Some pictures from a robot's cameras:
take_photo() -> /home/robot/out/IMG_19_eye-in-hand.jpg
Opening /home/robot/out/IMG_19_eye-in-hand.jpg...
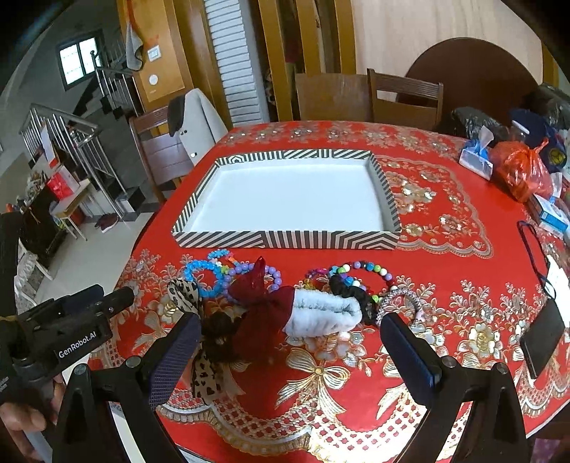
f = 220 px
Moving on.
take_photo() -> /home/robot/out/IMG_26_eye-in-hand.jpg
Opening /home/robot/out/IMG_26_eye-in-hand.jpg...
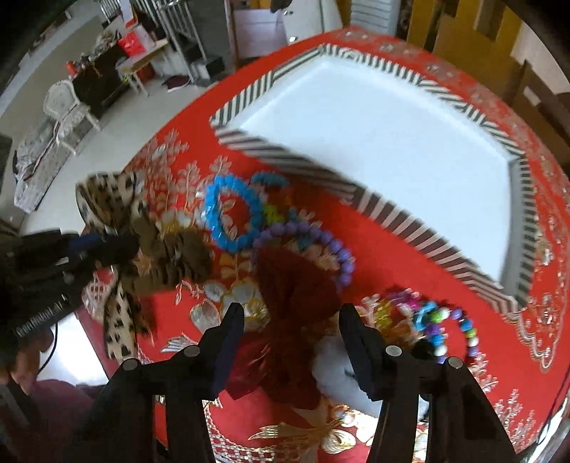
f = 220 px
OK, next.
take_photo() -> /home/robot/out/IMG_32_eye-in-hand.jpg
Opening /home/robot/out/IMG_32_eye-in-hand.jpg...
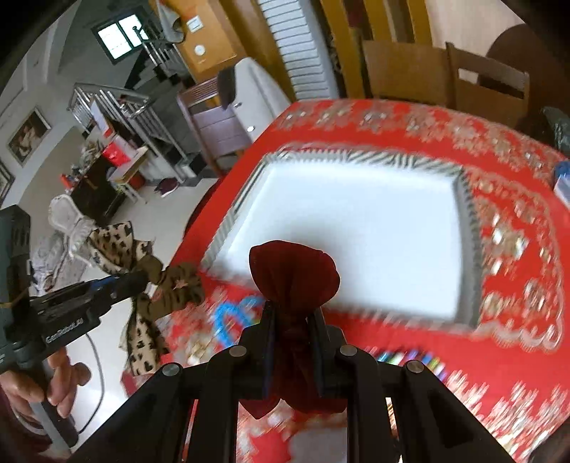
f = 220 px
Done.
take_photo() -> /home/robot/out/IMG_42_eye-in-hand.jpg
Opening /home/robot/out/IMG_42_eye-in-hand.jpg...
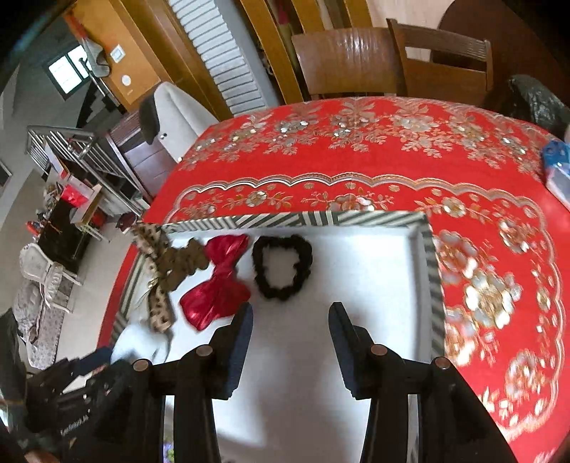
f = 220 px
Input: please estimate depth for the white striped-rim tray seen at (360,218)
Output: 175mm
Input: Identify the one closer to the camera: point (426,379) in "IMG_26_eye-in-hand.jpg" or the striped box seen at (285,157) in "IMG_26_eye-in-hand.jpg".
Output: Point (426,379) in "IMG_26_eye-in-hand.jpg"
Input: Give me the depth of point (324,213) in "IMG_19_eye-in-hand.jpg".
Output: 333mm
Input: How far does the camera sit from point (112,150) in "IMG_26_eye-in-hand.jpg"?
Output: 1356mm
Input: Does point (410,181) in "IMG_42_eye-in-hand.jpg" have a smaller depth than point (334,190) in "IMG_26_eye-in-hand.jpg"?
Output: Nope
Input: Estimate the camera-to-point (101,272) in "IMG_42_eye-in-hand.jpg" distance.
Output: 1708mm
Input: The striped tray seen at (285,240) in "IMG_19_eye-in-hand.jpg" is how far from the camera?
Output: 284mm
